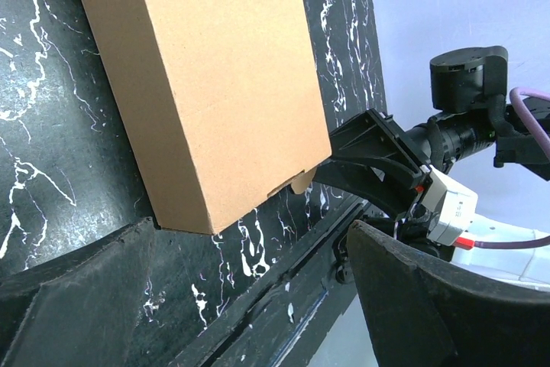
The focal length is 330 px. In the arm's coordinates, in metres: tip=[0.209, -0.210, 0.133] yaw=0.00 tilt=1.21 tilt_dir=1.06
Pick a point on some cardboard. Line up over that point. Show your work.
Cardboard: at (208, 60)
Spot straight below the gripper: (111, 220)
Error right in the picture ~ 0.025 m
Error up in the picture ~ 0.102 m
Picture right, in the arm's axes = (cos(yaw), sin(yaw)) = (cos(0.00), sin(0.00)) = (1.000, 0.000)
Picture up, in the arm's axes = (-sin(yaw), cos(yaw)) = (0.000, 1.000)
Move = error right * picture right + error up * picture up = 0.025 * (1.000, 0.000) + 0.102 * (0.000, 1.000) = (0.025, 0.102) m
Goal = tip + move = (0.209, -0.210) + (0.025, 0.102) = (0.234, -0.108) m
Length of the move = sqrt(0.025**2 + 0.102**2) = 0.105 m
Lined up before the move (within 0.02 m)? 0.105 >= 0.02, so no
